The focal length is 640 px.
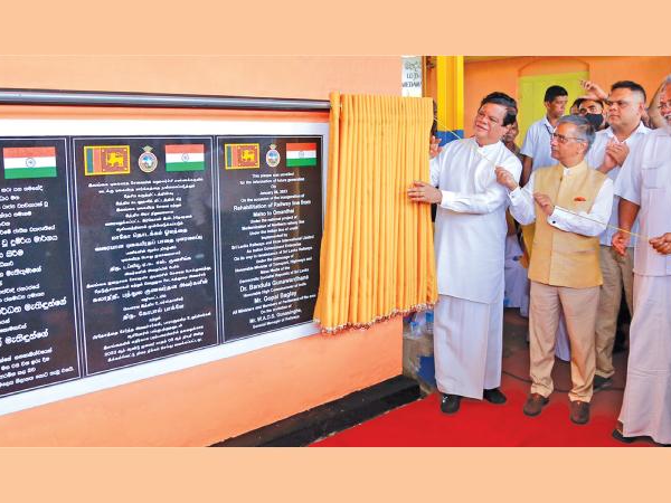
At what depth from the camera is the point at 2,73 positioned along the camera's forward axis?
2.27m

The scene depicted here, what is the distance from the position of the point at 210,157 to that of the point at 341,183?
2.27 ft

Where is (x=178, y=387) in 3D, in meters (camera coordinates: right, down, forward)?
(-0.72, 0.63, 2.93)

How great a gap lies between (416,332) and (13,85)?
290cm

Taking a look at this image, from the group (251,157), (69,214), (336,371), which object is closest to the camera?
(69,214)

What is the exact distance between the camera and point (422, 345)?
4278mm

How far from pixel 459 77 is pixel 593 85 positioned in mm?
1348

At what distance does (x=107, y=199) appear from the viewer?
2.59 meters

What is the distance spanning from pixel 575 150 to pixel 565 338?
171 cm

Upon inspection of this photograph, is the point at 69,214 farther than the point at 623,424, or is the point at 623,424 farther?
the point at 623,424

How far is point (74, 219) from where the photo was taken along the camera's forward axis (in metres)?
2.51

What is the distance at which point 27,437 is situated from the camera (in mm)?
2509

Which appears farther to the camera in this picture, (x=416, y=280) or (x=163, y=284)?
(x=416, y=280)

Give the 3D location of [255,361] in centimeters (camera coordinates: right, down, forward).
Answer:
(-40, 55, 322)

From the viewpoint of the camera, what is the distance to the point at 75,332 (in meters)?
2.58

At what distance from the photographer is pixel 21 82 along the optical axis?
2.32 metres

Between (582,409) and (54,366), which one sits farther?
(582,409)

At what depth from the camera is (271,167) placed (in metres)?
3.12

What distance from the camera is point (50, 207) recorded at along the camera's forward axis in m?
2.45

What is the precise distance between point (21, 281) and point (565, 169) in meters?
2.90

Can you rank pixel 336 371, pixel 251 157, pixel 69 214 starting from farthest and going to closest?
pixel 336 371 > pixel 251 157 > pixel 69 214

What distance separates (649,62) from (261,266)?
640 centimetres

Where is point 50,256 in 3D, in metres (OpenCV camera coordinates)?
(-1.11, 0.02, 2.47)
